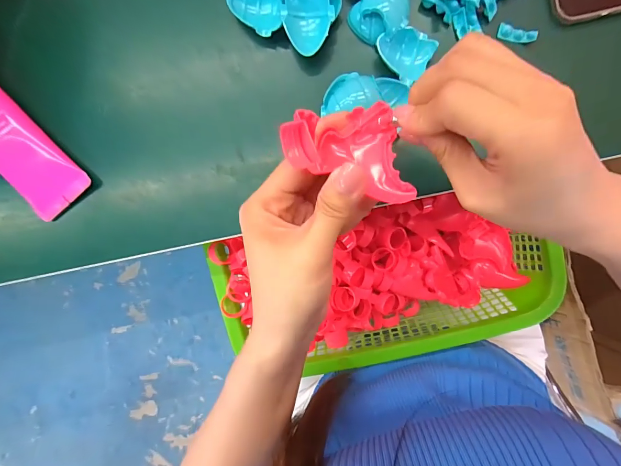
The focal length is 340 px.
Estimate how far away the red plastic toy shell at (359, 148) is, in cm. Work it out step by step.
Opposite edges: (279, 134), (397, 134)
True size ~ 6.5 cm
Size in pixels = 397 - 279 = 118 px
Depth = focal length * true size / size in pixels = 340 * 6.5 / 118 = 18.7 cm
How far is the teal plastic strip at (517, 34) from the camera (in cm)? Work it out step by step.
Opposite edges: (497, 30), (536, 39)
True size ~ 3.2 cm
Size in pixels = sqrt((536 - 497)**2 + (39 - 30)**2) = 40 px
Depth = focal length * true size / size in pixels = 340 * 3.2 / 40 = 27.2 cm
